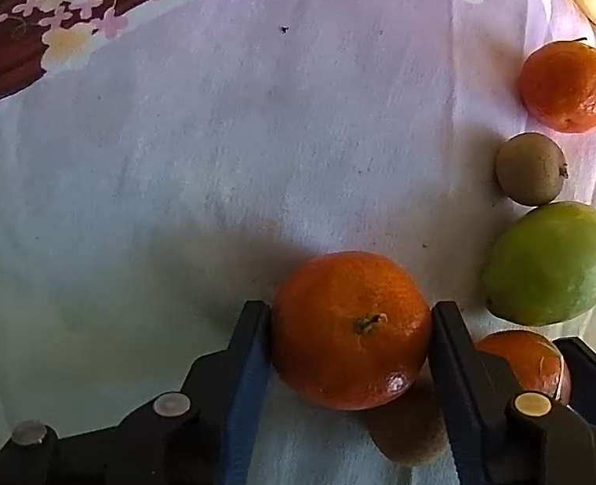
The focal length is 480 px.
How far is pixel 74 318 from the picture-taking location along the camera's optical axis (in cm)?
11.7

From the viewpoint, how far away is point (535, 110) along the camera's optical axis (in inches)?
6.01

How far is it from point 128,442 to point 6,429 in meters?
0.064

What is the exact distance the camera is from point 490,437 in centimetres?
7.4

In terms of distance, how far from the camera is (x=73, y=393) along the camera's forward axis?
114mm

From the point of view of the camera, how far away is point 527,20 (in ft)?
0.533

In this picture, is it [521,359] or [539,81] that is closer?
[521,359]

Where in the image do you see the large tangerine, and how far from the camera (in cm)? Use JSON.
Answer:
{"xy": [352, 329], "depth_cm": 10.4}

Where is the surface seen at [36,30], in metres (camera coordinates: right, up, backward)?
(-0.082, 0.061, -0.121)

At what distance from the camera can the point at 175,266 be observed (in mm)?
125

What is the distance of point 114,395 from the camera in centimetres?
11.7

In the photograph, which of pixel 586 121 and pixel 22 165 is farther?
pixel 586 121

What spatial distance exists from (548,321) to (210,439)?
106 mm

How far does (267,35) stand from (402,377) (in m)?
0.104

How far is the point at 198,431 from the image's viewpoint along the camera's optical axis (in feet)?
0.263

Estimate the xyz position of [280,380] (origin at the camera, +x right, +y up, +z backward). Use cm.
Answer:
(-0.5, -3.8, -12.9)

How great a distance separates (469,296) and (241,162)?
0.081 metres
